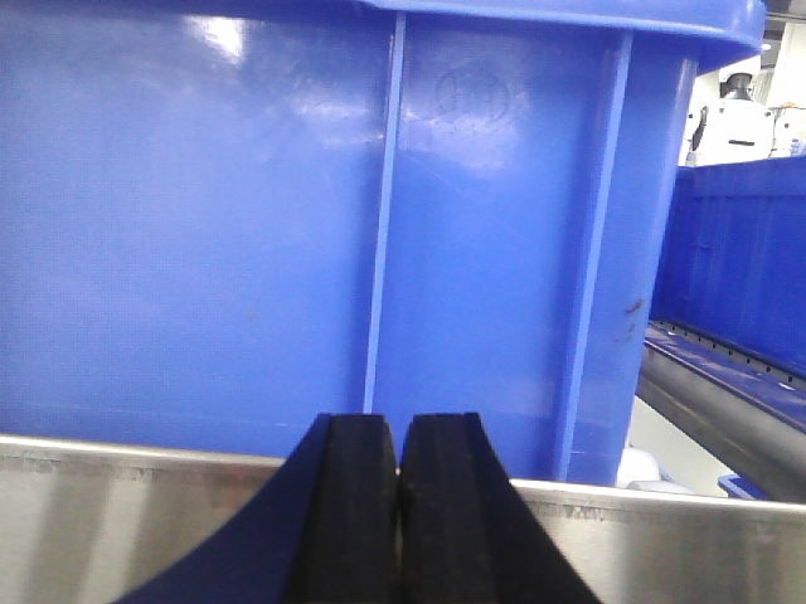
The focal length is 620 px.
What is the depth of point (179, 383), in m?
0.218
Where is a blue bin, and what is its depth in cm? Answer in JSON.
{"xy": [732, 277], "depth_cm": 55.4}
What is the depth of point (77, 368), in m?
0.218
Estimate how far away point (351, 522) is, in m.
0.078
